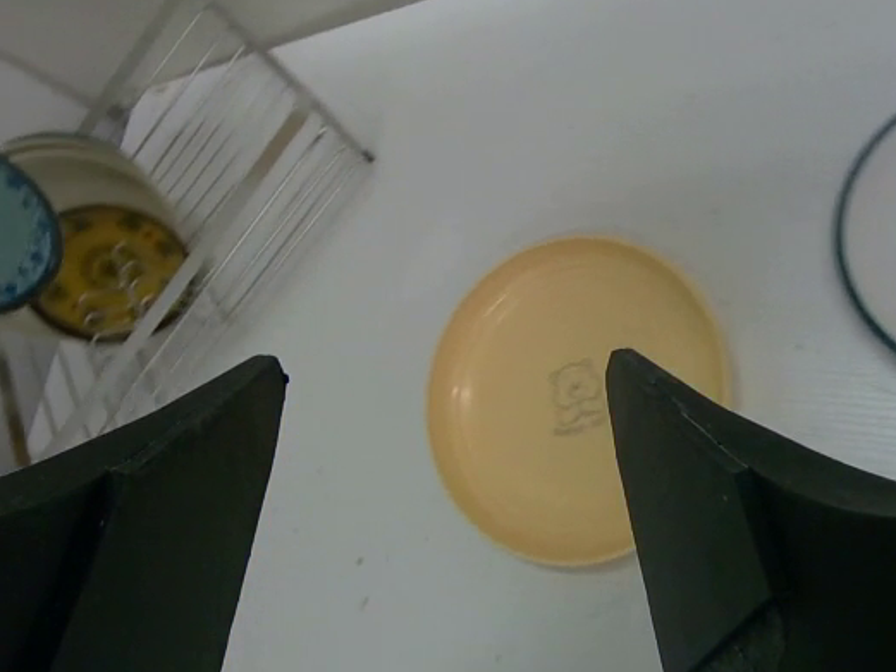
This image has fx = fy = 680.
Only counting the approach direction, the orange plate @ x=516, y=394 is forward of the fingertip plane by 5.7 inches.
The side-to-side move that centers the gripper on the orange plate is 1.5 inches to the right.
